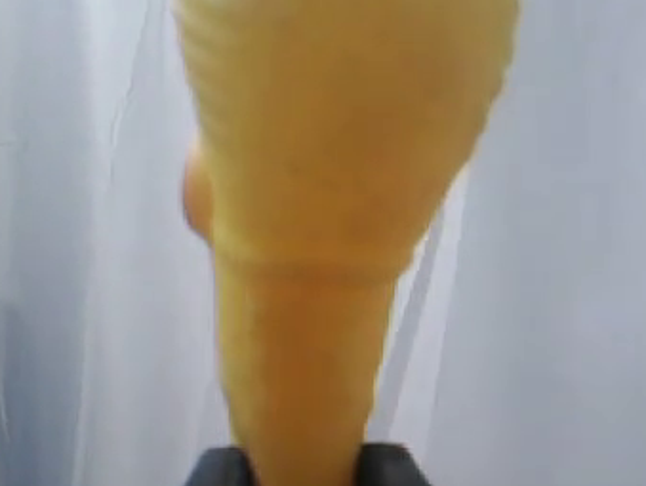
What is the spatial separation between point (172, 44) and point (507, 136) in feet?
0.77

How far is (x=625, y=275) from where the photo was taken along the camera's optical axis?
1.635ft

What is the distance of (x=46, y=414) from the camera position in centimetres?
67.1

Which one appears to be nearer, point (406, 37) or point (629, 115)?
point (406, 37)

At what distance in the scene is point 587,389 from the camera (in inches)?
19.59

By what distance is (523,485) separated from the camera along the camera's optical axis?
50.4cm

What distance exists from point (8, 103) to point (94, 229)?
143mm

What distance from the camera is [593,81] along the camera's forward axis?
51.9cm

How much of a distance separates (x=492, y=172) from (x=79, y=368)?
31.7 centimetres

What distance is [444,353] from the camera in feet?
1.74

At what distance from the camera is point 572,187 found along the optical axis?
1.690 ft

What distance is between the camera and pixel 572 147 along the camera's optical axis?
518 millimetres

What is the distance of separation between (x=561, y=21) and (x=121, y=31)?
11.61 inches

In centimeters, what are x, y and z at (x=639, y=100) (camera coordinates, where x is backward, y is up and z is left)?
(-50.9, 7.6, -16.9)

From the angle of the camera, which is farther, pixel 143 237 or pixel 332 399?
pixel 143 237

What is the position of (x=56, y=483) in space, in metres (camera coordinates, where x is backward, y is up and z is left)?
(-0.664, -0.171, 0.190)

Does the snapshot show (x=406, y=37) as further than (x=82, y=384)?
No
